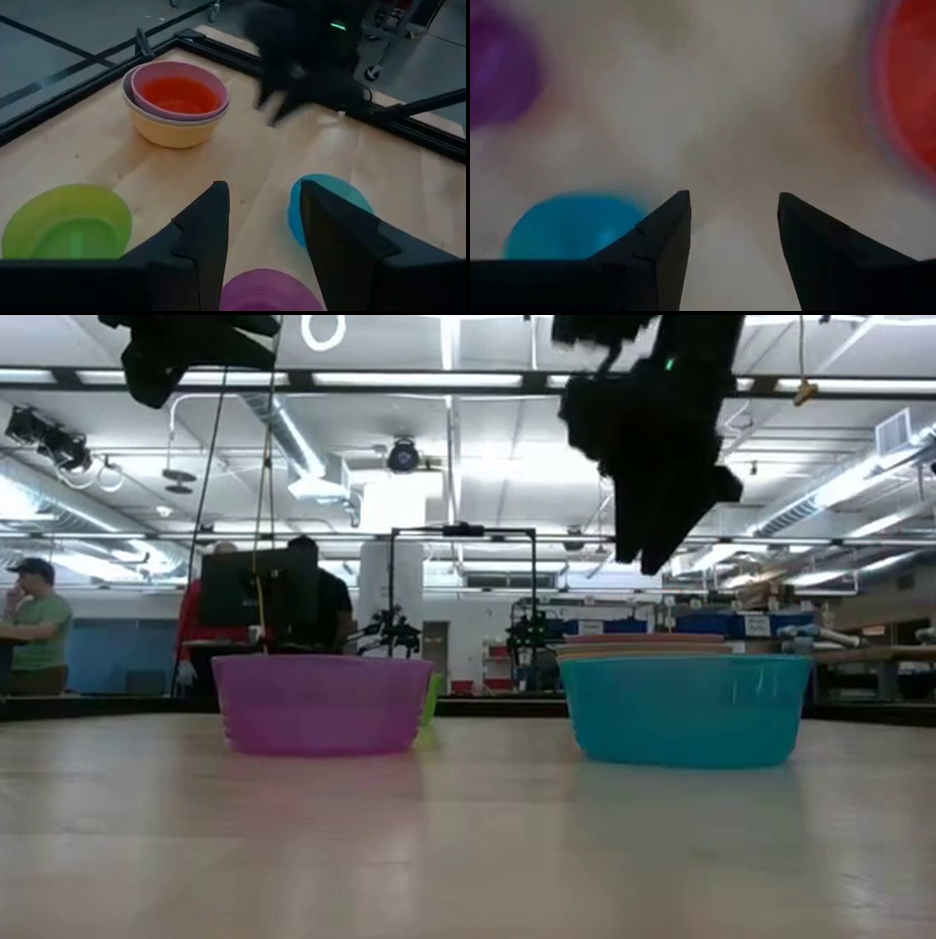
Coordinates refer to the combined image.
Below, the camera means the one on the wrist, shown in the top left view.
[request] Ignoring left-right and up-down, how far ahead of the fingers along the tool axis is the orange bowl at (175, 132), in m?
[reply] 0.341 metres.
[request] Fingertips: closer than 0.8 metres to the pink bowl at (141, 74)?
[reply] Yes.
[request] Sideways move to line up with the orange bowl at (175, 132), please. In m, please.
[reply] 0.105 metres left.
